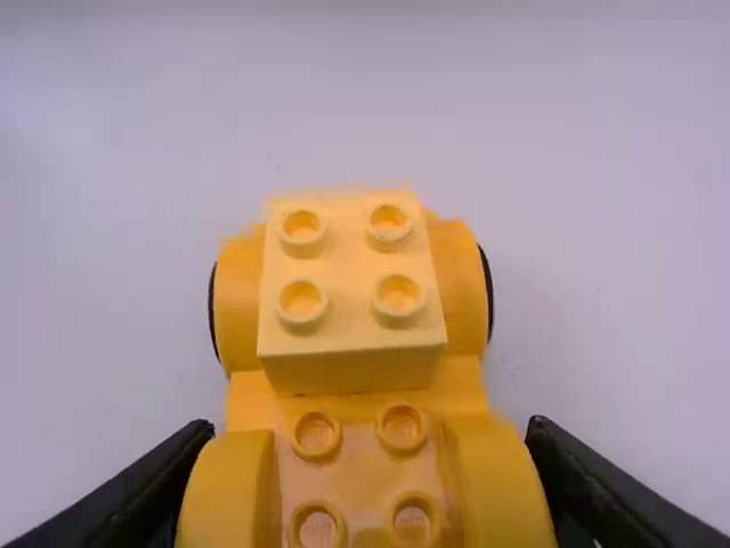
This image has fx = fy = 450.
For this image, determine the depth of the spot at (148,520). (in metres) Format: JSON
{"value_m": 0.068}
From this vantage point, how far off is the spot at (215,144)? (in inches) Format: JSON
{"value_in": 6.4}
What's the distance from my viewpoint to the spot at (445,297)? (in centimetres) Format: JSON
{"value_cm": 8.9}
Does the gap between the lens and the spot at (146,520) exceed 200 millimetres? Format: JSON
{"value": false}
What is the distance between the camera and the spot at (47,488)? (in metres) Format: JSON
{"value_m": 0.098}
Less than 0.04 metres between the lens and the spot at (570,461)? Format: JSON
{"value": false}
